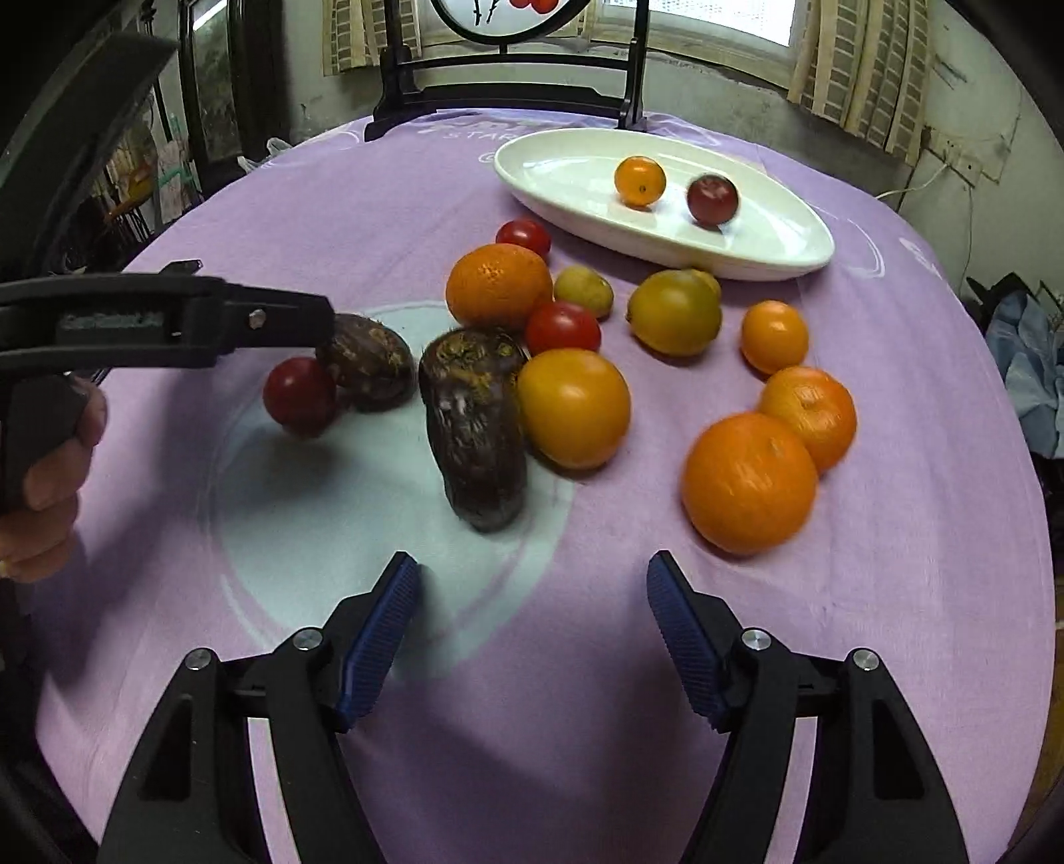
Prompt: Using depth, how far is the white plate located at (559,172) from the dark red tomato located at (556,325)?
Response: 0.219 m

Prompt: is the dark brown wrinkled fruit located at (467,373) over 0.04 m wide
(Y/N)
Response: N

